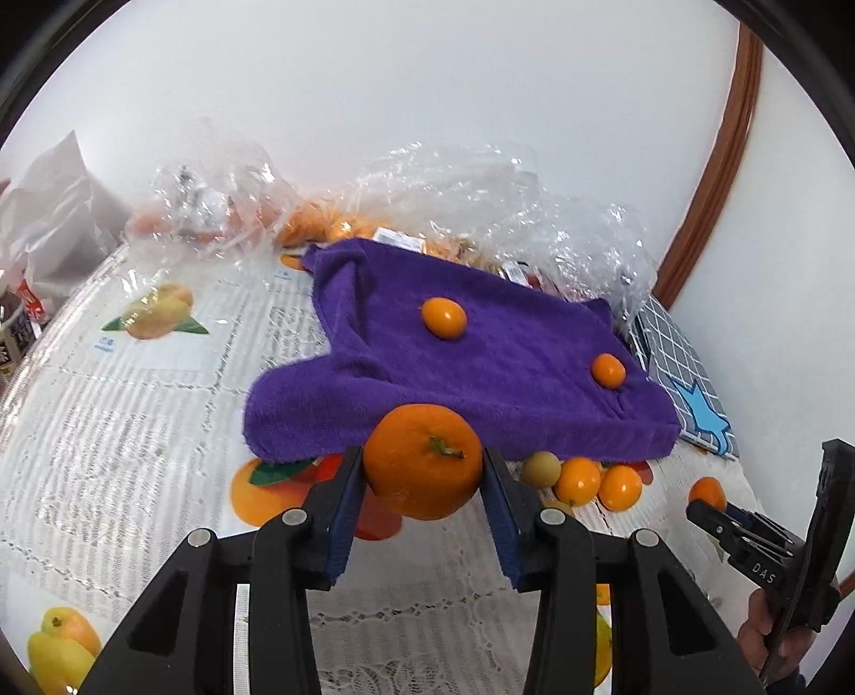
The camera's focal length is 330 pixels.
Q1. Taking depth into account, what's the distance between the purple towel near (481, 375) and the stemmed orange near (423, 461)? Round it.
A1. around 17 cm

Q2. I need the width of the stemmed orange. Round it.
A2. around 4 cm

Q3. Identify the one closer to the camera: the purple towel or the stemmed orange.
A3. the stemmed orange

